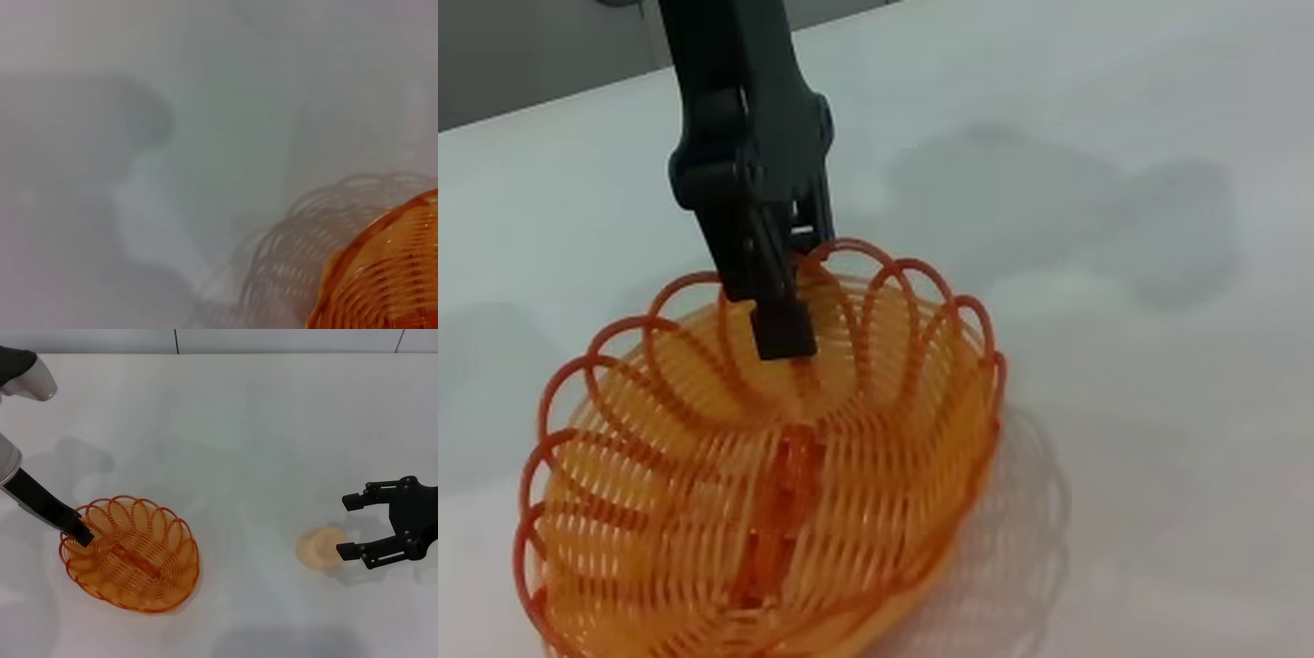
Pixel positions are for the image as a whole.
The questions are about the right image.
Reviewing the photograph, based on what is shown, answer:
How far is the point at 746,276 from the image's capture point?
0.441 meters

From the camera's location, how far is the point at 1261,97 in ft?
2.135

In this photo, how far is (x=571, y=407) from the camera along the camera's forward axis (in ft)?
1.712

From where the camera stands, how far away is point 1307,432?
468mm

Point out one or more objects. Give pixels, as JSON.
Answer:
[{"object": "basket", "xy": [763, 521]}]

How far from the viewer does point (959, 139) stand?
2.153 feet

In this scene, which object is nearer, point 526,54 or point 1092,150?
point 1092,150

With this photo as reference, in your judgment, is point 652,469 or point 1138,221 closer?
point 652,469

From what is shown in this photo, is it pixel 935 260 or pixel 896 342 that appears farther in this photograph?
pixel 935 260

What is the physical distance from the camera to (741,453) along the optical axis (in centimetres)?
45.1

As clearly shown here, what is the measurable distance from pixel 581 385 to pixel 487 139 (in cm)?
23.6

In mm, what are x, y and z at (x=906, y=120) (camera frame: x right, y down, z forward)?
(14, -97, 679)

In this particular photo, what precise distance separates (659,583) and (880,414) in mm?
87

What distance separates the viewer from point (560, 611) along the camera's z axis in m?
0.409

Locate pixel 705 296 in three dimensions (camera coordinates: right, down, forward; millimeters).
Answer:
(-67, -13, 574)

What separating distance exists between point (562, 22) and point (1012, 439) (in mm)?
1465

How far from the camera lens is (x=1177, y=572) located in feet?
1.395

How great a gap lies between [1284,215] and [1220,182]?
0.114ft
